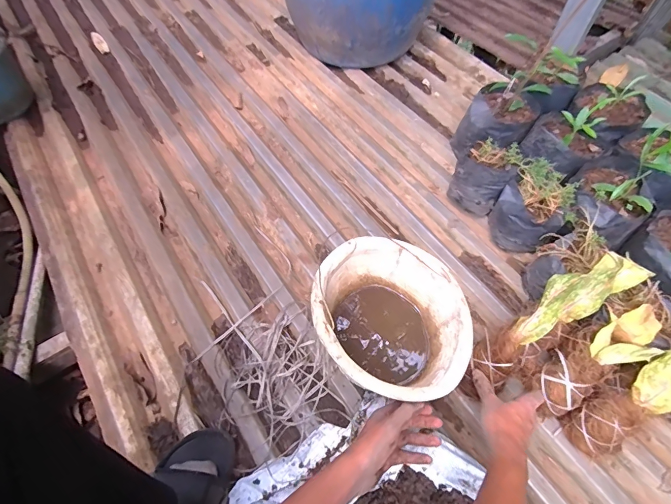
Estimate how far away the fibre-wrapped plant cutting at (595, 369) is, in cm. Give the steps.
Edge pixels: (544, 402), (670, 351)
True span ≈ 21.5 cm
Span in pixels = √((670 − 544)² + (402 − 351)²) = 136 px
Focal length ≈ 380 px
Depth = focal length × true span / span in pixels = 380 × 21.5 / 136 = 60.1 cm
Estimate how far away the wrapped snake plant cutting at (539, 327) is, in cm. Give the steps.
Edge pixels: (468, 374), (625, 257)
True span ≈ 30.7 cm
Span in pixels = √((625 − 468)² + (374 − 257)²) = 196 px
Depth = focal length × true span / span in pixels = 380 × 30.7 / 196 = 59.5 cm
